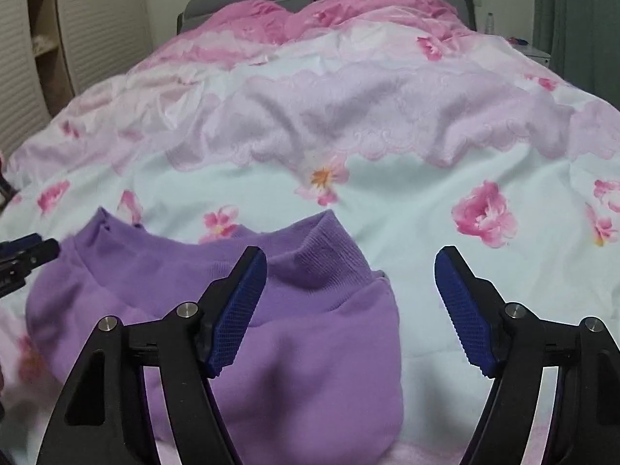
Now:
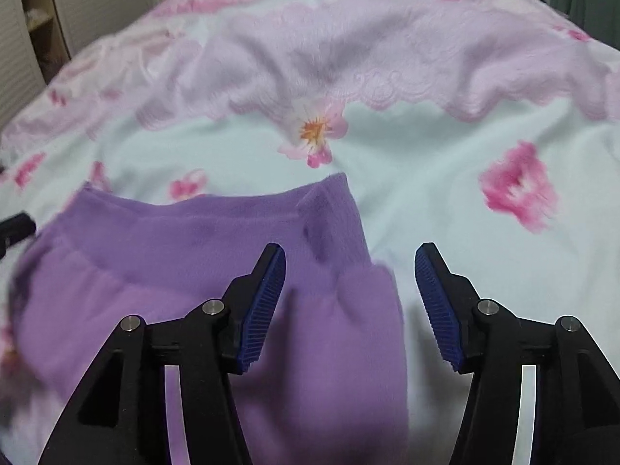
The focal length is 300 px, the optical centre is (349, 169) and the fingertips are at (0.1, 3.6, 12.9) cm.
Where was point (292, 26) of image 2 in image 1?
[303, 90]
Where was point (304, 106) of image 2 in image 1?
[314, 157]
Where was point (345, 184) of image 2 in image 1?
[335, 217]
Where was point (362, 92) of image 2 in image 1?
[360, 146]
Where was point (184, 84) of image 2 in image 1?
[208, 133]
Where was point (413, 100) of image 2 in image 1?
[400, 152]
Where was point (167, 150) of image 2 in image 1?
[197, 188]
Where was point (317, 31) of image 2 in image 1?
[324, 95]
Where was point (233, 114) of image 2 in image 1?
[254, 161]
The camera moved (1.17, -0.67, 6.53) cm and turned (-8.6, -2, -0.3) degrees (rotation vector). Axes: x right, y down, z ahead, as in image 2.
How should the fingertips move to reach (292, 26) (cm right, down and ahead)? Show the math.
Match in image 1: (303, 90)
Lens distortion: too large to triangulate
Depth ≈ 25.4 cm
Right of the camera ≈ -5.3 cm
Down from the camera ≈ -13.4 cm
From the fingertips = (right, down, depth) - fingertips = (-5.3, -13.4, 25.4) - (0.1, 3.6, 12.9) = (-5.4, -17.0, 12.5) cm
Between the fingers? no
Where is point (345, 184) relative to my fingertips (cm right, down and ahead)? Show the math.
Match in image 1: (335, 217)
Lens distortion: too large to triangulate
Depth ≈ 15.8 cm
Right of the camera = (x - centre x) * depth / focal length = (345 - 349) * 15.8 / 300 = -0.2 cm
Down from the camera = (y - centre y) * depth / focal length = (184 - 169) * 15.8 / 300 = 0.8 cm
From the fingertips = (right, down, depth) - fingertips = (-0.2, 0.8, 15.8) - (0.1, 3.6, 12.9) = (-0.3, -2.8, 2.9) cm
Between the fingers? no
